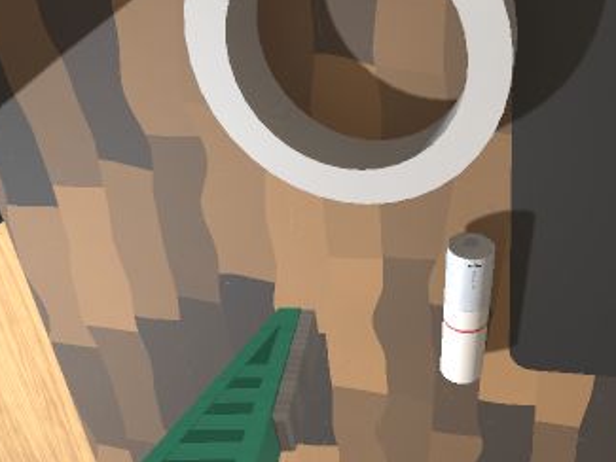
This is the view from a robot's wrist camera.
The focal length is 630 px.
Prompt: How far is the battery at x=467, y=305 from where the picture was taken?
Response: 236 millimetres.

Prompt: So how far away from us is pixel x=590, y=224 in this picture?
Response: 219 millimetres.

Prompt: Is distance camera to pixel x=127, y=213 smaller than 160 millimetres?
Response: No.

Prompt: From where this photo was taken, how far away is pixel x=554, y=91?
Response: 198 millimetres.

